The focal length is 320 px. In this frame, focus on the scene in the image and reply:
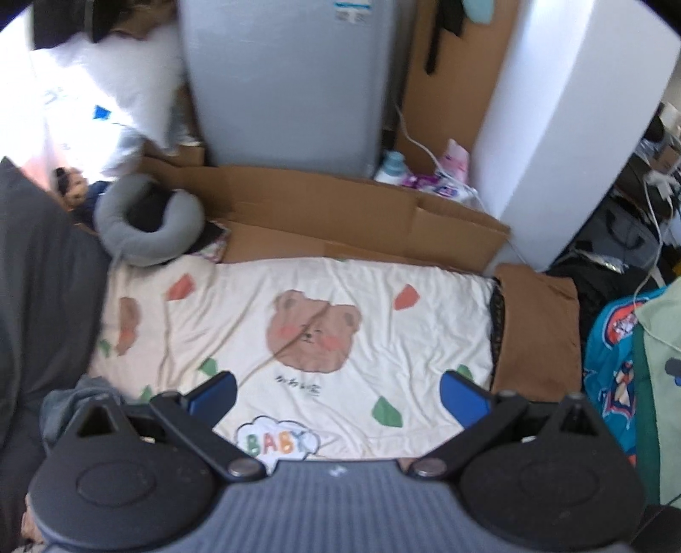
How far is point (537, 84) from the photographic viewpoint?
429 mm

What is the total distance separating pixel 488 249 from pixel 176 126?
812 mm

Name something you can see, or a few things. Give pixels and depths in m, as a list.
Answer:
- bear-print blanket [297,323]: 0.710 m

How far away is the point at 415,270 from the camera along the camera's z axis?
0.797 metres

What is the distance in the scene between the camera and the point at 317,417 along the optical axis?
0.610 metres

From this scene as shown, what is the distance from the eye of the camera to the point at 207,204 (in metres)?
0.818

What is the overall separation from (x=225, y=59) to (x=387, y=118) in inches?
19.50

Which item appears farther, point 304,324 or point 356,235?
point 356,235

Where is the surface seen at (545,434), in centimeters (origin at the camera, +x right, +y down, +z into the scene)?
(5.2, 3.4, 6.1)

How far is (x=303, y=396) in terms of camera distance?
24.87 inches

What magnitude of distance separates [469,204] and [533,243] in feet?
0.666

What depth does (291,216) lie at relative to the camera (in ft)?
2.688

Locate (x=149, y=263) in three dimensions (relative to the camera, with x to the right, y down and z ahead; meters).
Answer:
(-0.458, -0.088, 0.659)

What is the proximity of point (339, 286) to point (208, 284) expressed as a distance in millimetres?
322

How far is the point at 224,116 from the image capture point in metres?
0.610

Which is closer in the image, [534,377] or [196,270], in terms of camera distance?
[534,377]

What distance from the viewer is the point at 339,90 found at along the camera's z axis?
53.5 centimetres
